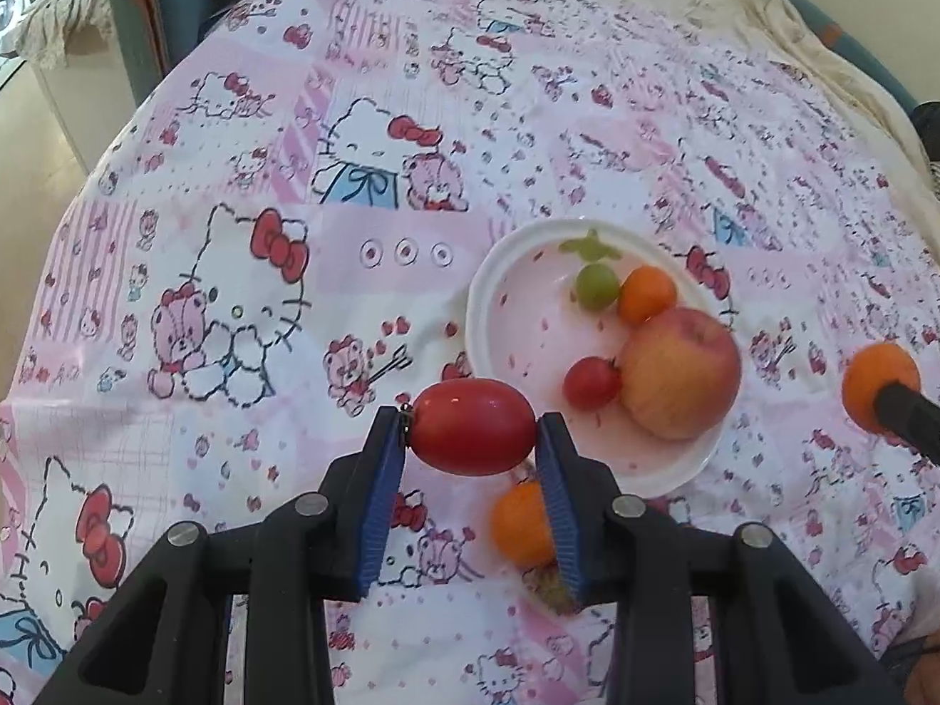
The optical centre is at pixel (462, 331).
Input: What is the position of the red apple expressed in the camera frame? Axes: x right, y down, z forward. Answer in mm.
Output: (116, 41, 219)
